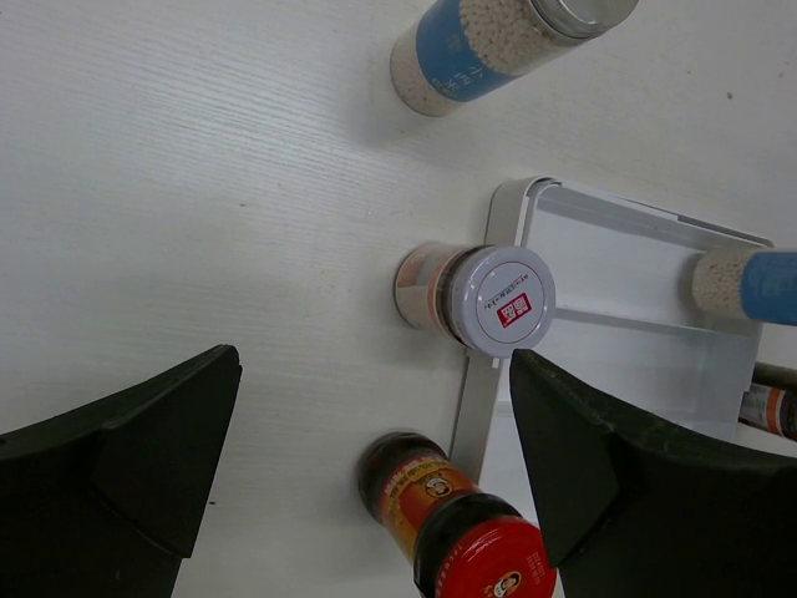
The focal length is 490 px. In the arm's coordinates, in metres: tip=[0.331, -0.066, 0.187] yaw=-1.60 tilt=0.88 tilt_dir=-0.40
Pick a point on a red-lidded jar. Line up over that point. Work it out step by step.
Red-lidded jar: pixel (468, 545)
Where the gripper would land: (272, 310)
Error right in the image ≈ 0.065 m
Error up in the image ≈ -0.101 m
Image right, in the arm's axes = (cos(yaw), sin(yaw)) = (cos(-1.60), sin(-1.60)) = (-0.029, -1.000)
Image up, in the arm's axes = (-sin(yaw), cos(yaw)) = (1.000, -0.029)
Move = error right * image right + error up * image up = 0.065 * (-0.029, -1.000) + (-0.101) * (1.000, -0.029) = (-0.103, -0.062) m
Goal = tip + move = (0.331, -0.066) + (-0.103, -0.062) = (0.228, -0.128) m
Distance to move = sqrt((-0.103)^2 + (-0.062)^2) = 0.120 m
Lined up before the move (within 0.02 m)? 0.120 >= 0.02, so no
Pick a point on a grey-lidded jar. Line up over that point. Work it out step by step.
Grey-lidded jar: pixel (468, 46)
Where the gripper would land: (272, 310)
Error right in the image ≈ 0.082 m
Error up in the image ≈ 0.136 m
Image right, in the arm's axes = (cos(yaw), sin(yaw)) = (cos(-1.60), sin(-1.60)) = (-0.029, -1.000)
Image up, in the arm's axes = (-sin(yaw), cos(yaw)) = (1.000, -0.029)
Move = error right * image right + error up * image up = 0.082 * (-0.029, -1.000) + 0.136 * (1.000, -0.029) = (0.134, -0.086) m
Goal = tip + move = (0.331, -0.066) + (0.134, -0.086) = (0.465, -0.152) m
Distance to move = sqrt(0.134^2 + (-0.086)^2) = 0.159 m
Lined up before the move (within 0.02 m)? 0.159 >= 0.02, so no
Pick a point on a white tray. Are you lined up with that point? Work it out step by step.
White tray: pixel (629, 333)
Where the gripper would land: (272, 310)
Error right in the image ≈ 0.300 m
Error up in the image ≈ -0.030 m
Image right, in the arm's axes = (cos(yaw), sin(yaw)) = (cos(-1.60), sin(-1.60)) = (-0.029, -1.000)
Image up, in the arm's axes = (-sin(yaw), cos(yaw)) = (1.000, -0.029)
Move = error right * image right + error up * image up = 0.300 * (-0.029, -1.000) + (-0.030) * (1.000, -0.029) = (-0.039, -0.299) m
Goal = tip + move = (0.331, -0.066) + (-0.039, -0.299) = (0.292, -0.365) m
Distance to move = sqrt((-0.039)^2 + (-0.299)^2) = 0.302 m
Lined up (within 0.02 m)? 0.302 >= 0.02, so no
